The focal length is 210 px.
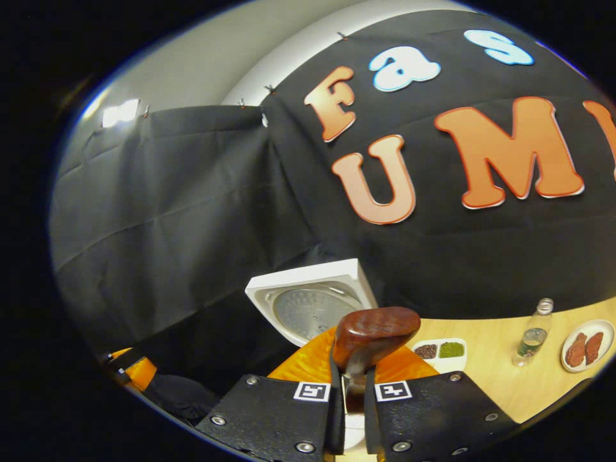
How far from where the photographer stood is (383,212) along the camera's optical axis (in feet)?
2.279

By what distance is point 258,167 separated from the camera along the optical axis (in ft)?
3.578

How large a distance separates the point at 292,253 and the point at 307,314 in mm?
713

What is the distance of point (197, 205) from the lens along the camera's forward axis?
816mm

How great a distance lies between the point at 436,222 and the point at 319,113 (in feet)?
2.272

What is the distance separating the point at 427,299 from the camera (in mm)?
666

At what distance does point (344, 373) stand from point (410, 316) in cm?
5.3

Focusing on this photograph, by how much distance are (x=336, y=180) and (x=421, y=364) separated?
0.847m

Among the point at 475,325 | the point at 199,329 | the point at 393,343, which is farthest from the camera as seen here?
the point at 199,329

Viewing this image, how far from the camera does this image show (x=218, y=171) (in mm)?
926

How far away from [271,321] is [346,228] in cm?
63.0

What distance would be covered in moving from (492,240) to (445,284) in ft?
0.845

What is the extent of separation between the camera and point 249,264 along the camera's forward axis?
905 mm

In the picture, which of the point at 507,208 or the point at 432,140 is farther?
the point at 432,140

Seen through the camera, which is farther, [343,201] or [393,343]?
[343,201]

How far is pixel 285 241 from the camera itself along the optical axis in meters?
1.070

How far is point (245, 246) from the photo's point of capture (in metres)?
0.917

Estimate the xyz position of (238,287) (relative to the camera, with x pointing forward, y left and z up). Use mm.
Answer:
(838, 314, -274)

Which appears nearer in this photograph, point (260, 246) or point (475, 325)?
point (475, 325)

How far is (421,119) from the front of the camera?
0.453 meters

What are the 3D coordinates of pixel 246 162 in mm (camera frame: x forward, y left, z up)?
(1050, 357, 425)

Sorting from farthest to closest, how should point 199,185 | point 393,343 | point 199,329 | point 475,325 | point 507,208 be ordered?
1. point 199,185
2. point 199,329
3. point 475,325
4. point 507,208
5. point 393,343

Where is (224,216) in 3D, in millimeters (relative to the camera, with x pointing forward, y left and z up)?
(886, 383, 74)
